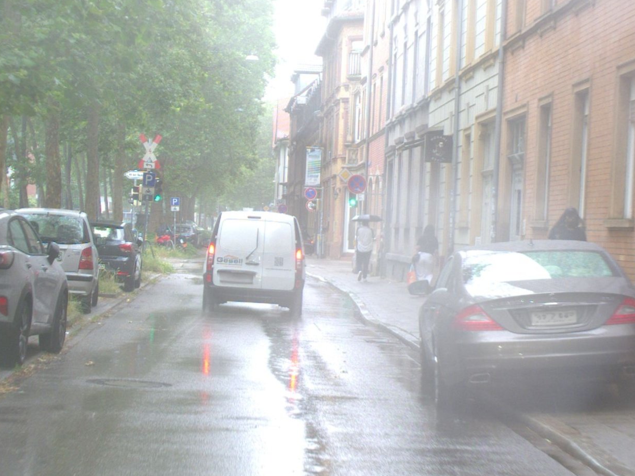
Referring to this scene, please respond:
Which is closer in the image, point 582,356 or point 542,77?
point 582,356

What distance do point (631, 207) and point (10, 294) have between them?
938 centimetres

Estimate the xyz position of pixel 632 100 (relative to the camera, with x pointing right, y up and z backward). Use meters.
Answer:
(4.02, 1.74, -22.87)

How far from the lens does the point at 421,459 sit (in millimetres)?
11851

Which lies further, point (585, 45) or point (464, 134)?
point (464, 134)

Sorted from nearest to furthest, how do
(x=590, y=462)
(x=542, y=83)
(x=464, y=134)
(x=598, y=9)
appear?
(x=590, y=462), (x=598, y=9), (x=542, y=83), (x=464, y=134)

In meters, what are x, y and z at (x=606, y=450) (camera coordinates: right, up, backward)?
(2.29, -1.68, -14.17)

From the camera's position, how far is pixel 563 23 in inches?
1099

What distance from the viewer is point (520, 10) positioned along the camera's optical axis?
32.4 meters

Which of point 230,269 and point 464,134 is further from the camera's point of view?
point 464,134

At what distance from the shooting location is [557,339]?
1427cm

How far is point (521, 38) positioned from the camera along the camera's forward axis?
106 feet

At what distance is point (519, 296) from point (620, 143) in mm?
9596

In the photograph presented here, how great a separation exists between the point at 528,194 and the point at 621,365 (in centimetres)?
1806

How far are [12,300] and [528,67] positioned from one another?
1699cm

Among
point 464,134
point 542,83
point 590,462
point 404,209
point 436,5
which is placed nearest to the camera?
point 590,462

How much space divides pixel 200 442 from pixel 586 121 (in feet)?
48.2

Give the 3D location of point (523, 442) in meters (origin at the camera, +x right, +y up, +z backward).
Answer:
(1.61, -1.59, -13.97)

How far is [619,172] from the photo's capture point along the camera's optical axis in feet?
77.0

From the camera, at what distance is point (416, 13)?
54150mm

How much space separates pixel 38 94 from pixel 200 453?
385 cm

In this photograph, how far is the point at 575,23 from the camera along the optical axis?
2707 centimetres

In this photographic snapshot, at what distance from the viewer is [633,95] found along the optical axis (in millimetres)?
22861
